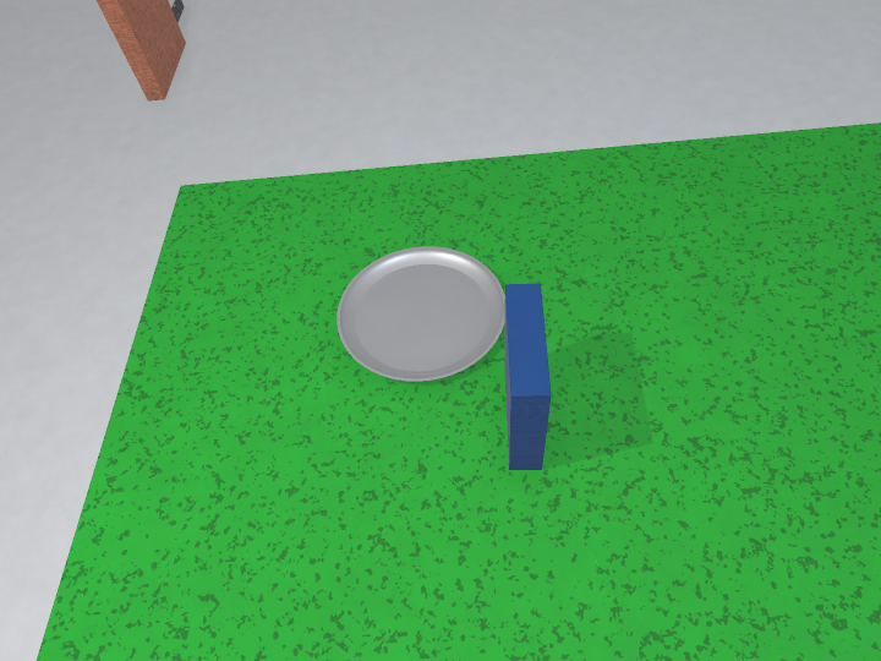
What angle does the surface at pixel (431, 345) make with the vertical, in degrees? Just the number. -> 90
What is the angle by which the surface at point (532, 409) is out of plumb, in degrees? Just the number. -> 0
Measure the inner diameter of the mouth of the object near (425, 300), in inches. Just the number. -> 8.4
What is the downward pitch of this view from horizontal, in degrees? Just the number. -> 54
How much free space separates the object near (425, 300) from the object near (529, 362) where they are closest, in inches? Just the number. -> 1.0
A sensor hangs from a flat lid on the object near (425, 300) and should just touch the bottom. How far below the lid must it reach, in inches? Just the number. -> 0.5
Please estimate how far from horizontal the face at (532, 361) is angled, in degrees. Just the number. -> 0
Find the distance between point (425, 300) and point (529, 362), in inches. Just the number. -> 11.3
